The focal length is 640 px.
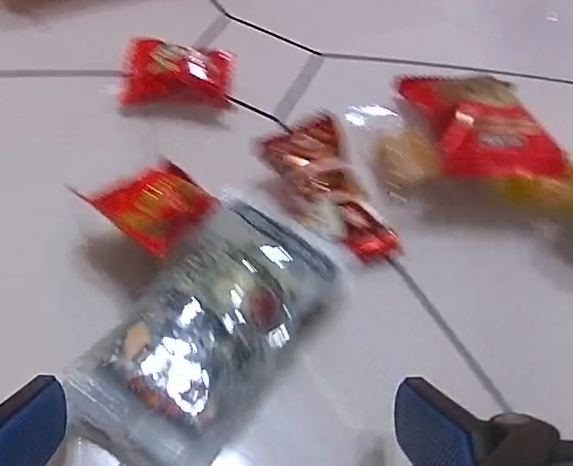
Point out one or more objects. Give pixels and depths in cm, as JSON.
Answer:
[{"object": "silver snack packet", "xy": [207, 339], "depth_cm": 16.7}]

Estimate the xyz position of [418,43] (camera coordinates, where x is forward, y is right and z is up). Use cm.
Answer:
(28.7, 6.3, 8.9)

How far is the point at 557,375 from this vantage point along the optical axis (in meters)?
0.21

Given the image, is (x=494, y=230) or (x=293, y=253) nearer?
(x=293, y=253)

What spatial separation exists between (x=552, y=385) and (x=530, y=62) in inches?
6.62

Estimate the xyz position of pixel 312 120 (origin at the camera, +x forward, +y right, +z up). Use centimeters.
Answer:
(22.6, 1.0, 4.0)

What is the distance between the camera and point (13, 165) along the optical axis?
212 millimetres

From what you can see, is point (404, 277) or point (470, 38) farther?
point (470, 38)

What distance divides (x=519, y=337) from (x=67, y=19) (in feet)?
0.73

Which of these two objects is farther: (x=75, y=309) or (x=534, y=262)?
(x=534, y=262)

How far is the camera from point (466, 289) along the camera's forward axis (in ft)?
0.72

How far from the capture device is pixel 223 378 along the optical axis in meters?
0.17

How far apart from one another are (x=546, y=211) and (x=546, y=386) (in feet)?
0.25

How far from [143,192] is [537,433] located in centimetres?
13.0

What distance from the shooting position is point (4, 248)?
195mm

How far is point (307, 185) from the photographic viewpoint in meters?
0.21

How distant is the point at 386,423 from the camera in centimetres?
18.8

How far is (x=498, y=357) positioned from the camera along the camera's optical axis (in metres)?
0.21
